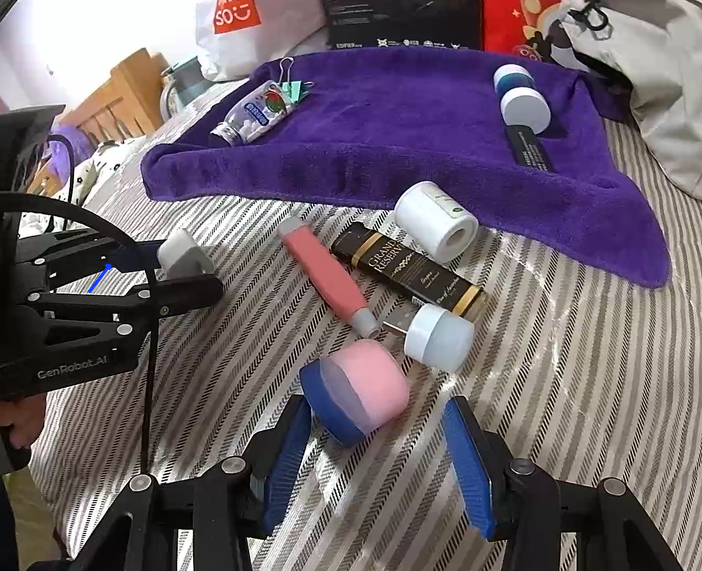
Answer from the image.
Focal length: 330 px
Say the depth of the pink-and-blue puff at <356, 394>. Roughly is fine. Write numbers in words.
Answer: one hundred nine millimetres
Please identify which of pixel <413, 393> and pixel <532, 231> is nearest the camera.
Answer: pixel <413, 393>
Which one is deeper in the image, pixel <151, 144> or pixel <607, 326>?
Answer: pixel <151, 144>
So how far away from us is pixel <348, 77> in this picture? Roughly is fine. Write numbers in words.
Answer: three hundred millimetres
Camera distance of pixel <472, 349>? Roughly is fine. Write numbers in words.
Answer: one hundred twenty-eight millimetres
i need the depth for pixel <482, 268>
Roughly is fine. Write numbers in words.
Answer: one hundred forty-nine millimetres
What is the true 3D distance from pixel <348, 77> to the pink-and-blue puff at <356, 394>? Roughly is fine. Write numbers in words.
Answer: three hundred twenty-five millimetres
